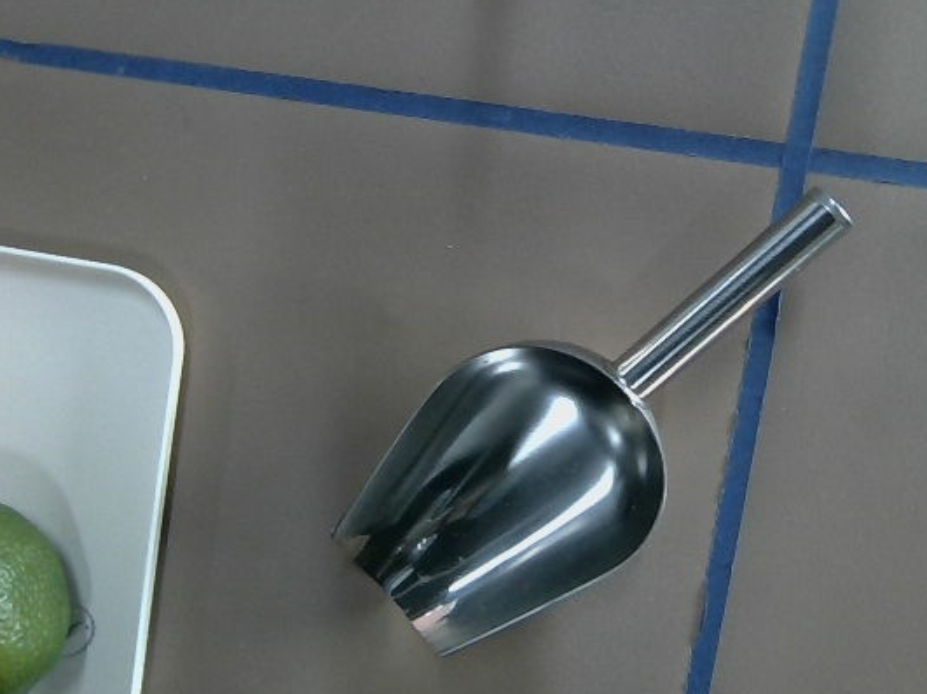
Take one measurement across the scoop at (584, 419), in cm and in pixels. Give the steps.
Actual size ≈ 23.6 cm
Endpoints: (399, 605), (815, 190)
Apparent size = √((815 − 399)² + (605 − 190)²) = 588 px
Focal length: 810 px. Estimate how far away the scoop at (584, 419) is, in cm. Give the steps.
Depth = focal length × actual size / apparent size = 810 × 23.6 / 588 = 32.5 cm
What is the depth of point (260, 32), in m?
0.344
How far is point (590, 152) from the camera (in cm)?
33.3
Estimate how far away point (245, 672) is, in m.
0.369
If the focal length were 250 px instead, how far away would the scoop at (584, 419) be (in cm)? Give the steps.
Depth = focal length × actual size / apparent size = 250 × 23.6 / 588 = 10.0 cm
